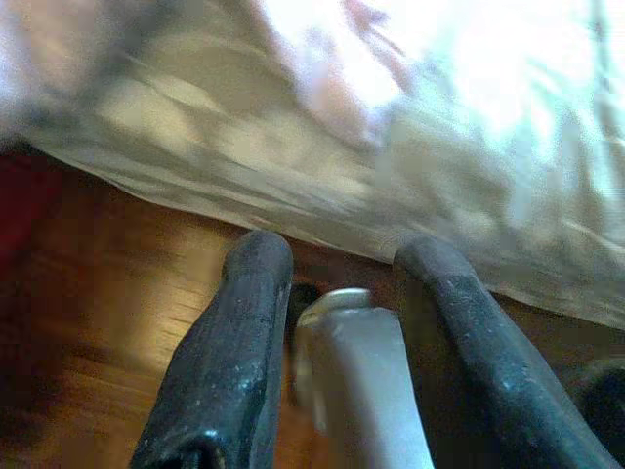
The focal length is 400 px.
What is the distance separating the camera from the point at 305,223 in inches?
13.37

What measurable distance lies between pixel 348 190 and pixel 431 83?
0.282 feet

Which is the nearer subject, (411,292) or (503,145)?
(411,292)

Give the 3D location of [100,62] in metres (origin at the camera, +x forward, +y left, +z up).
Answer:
(0.217, 0.119, 0.098)

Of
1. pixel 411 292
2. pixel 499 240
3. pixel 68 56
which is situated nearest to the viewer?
pixel 411 292

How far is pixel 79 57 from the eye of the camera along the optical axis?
211 mm

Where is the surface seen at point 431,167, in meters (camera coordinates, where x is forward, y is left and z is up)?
(0.255, -0.078, 0.045)

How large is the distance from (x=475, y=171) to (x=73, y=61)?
0.247 metres

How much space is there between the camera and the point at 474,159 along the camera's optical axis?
0.249 metres

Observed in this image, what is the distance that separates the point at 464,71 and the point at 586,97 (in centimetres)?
8.2

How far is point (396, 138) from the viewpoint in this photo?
0.247 m

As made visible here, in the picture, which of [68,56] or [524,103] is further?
[524,103]

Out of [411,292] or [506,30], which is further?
[506,30]

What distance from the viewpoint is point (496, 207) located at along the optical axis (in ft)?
0.874

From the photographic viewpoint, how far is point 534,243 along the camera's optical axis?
0.286m

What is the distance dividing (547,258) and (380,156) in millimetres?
162

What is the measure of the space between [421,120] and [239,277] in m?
0.202

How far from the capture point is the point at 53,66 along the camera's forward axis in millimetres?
211

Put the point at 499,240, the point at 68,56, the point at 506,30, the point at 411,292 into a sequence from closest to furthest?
the point at 411,292, the point at 68,56, the point at 506,30, the point at 499,240

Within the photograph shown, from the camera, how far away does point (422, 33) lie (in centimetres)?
22.0

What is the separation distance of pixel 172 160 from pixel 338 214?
132 mm

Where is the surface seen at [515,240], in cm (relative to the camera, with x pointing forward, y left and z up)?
(28.6, -15.0, -0.4)

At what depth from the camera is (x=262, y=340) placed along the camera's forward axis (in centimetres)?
6.1
